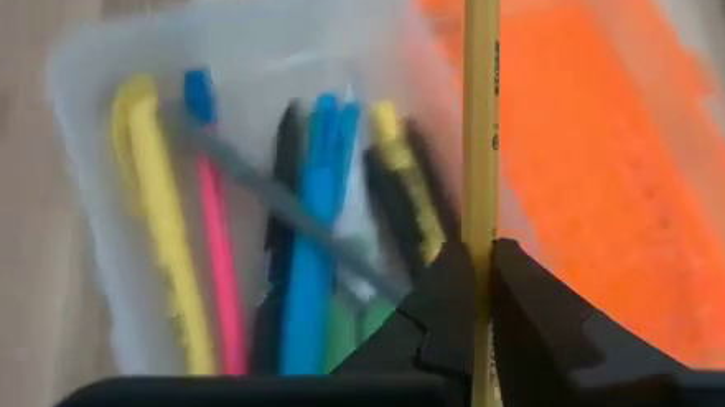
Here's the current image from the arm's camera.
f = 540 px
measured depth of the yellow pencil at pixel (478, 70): 0.102 metres
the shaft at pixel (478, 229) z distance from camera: 0.102 metres
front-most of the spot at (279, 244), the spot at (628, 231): the spot at (279, 244)
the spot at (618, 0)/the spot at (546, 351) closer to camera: the spot at (546, 351)
